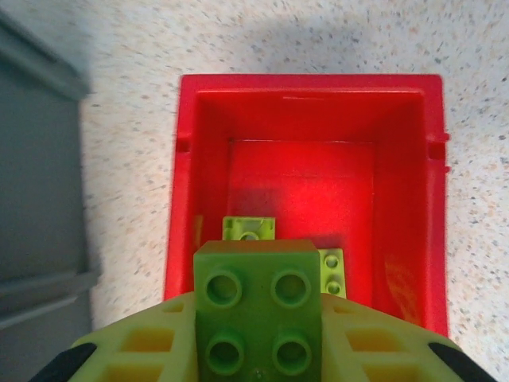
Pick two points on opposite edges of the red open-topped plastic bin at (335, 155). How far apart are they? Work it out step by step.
Actual size ≈ 11.7 cm
Edge pixels: (172, 203), (444, 204)
Apparent size = √((444 - 172)² + (204 - 203)²) = 272 px
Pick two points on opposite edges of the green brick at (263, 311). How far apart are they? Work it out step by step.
Actual size ≈ 2.9 cm
Edge pixels: (196, 311), (320, 311)
Apparent size = 320 - 196 = 124 px
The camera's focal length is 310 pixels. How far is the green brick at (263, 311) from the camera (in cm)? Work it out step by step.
Distance = focal length · actual size / apparent size = 310 · 2.9 / 124 = 7.2 cm
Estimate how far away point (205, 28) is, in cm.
23.3
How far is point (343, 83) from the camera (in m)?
0.14
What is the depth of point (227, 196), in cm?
21.3
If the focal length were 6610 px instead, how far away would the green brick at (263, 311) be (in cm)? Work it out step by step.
Distance = focal length · actual size / apparent size = 6610 · 2.9 / 124 = 154.6 cm
